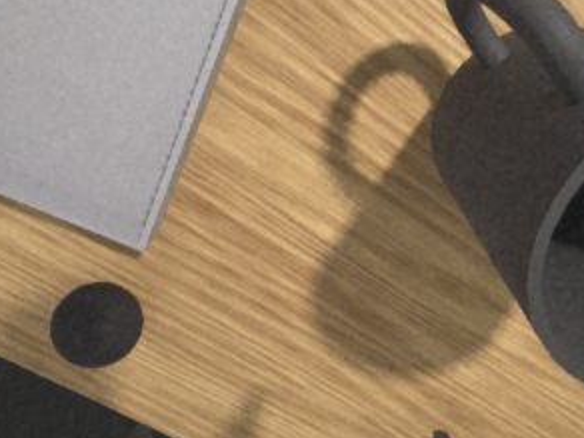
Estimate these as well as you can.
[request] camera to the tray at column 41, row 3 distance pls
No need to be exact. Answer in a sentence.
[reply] Measured from the camera, the tray at column 41, row 3 is 18 cm away.
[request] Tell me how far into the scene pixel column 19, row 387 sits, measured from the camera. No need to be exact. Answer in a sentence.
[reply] Pixel column 19, row 387 has a depth from the camera of 160 cm.
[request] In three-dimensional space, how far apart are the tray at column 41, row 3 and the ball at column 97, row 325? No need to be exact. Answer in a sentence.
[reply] The tray at column 41, row 3 and the ball at column 97, row 325 sit about 13 cm from each other.
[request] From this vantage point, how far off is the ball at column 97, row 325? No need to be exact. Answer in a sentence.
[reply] In this image, the depth of the ball at column 97, row 325 is roughly 21 cm.
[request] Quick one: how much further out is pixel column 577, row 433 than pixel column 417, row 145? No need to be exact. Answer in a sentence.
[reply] Subtracting the depth of pixel column 417, row 145 from that of pixel column 577, row 433 gives 7 cm.
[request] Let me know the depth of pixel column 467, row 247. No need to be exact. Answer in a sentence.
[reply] The camera is separated from pixel column 467, row 247 by 22 cm.
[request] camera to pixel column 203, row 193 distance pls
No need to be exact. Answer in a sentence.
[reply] The image puts pixel column 203, row 193 at a depth of 22 cm.
